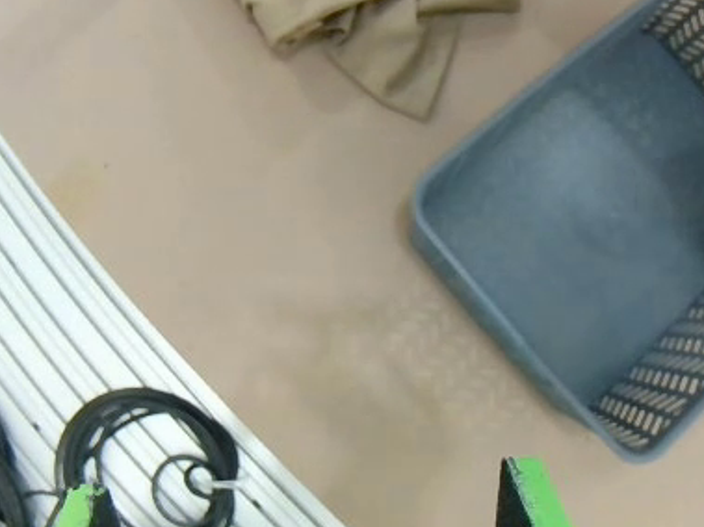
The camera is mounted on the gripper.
Query: what depth is point (65, 41) at
Result: 522 mm
Query: Judging from the image, how far is point (600, 19) from point (643, 257)?
Result: 212 mm
Query: the depth at point (517, 236)?
Result: 513 mm
